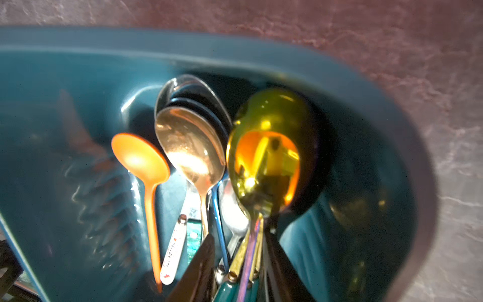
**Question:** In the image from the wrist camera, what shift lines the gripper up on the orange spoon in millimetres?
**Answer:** 64mm left and 32mm up.

